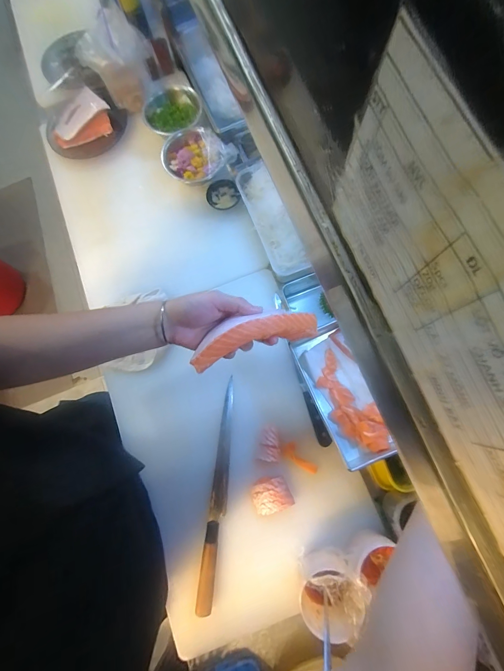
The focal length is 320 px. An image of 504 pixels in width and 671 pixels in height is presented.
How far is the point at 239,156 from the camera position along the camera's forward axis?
687mm

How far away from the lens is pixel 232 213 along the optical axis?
0.693 metres

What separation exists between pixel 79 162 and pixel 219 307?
613 mm

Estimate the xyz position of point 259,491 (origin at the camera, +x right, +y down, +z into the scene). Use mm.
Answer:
(14, 274, 552)

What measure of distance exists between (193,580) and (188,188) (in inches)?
31.57

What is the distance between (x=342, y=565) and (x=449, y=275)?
1.739 ft

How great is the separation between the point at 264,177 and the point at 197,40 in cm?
44.3

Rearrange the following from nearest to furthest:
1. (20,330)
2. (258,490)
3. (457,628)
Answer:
(457,628) < (20,330) < (258,490)

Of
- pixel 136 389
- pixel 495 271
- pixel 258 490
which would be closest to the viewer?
pixel 495 271

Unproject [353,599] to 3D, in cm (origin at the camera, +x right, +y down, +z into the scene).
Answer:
(14.0, 36.5, 43.5)

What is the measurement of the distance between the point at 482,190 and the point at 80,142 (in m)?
0.945

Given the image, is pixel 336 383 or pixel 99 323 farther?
pixel 336 383

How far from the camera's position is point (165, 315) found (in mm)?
415

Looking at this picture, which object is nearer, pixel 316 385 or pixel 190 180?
pixel 316 385

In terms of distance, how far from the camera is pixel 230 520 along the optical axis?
22.89 inches

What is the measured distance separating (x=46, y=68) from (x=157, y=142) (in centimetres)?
43.1

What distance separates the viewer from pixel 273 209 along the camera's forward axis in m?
0.627

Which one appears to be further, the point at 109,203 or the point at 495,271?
the point at 109,203

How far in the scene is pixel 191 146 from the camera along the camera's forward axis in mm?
685

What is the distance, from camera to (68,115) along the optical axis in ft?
2.442

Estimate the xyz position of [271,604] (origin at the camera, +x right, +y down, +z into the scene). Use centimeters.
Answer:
(3.2, 45.0, 52.6)

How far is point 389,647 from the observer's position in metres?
0.266

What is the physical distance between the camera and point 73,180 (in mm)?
722
